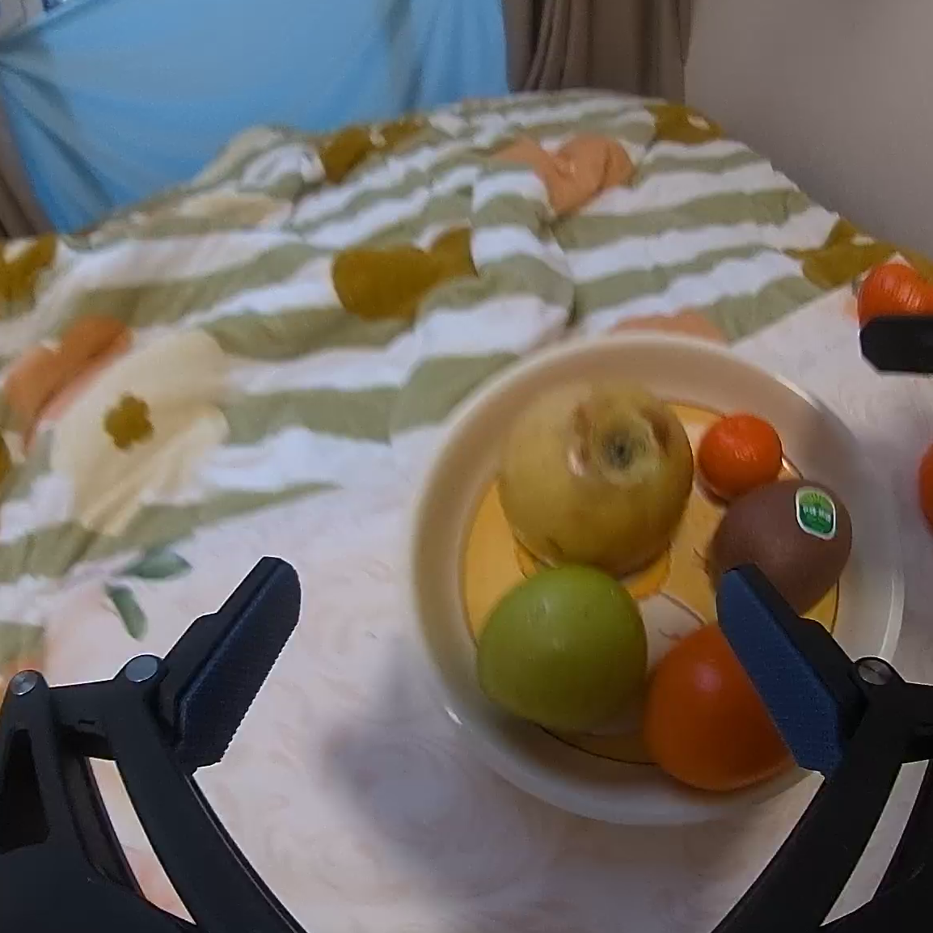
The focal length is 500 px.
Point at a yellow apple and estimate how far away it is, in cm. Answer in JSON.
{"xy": [594, 475], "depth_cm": 15.2}
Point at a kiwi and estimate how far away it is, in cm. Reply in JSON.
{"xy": [785, 537], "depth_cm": 14.9}
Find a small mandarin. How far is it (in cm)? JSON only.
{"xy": [740, 452], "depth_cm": 18.4}
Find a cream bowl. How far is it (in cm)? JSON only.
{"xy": [433, 508], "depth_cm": 18.5}
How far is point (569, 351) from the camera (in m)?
0.220
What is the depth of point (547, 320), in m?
0.467
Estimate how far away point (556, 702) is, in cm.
12.7
